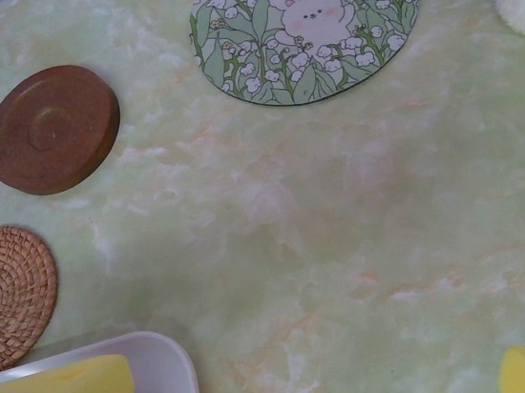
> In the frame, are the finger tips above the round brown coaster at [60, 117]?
No
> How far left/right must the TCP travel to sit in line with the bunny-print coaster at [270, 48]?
Left 3.0 cm
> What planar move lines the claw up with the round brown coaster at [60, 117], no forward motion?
Left 19.7 cm; up 2.6 cm
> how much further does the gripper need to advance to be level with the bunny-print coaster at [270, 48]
24.2 cm
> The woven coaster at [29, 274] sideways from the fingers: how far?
Left 19.8 cm
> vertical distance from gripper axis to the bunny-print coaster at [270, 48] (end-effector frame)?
Up 7.5 cm
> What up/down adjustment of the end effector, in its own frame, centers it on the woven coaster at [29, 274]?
Down 6.9 cm
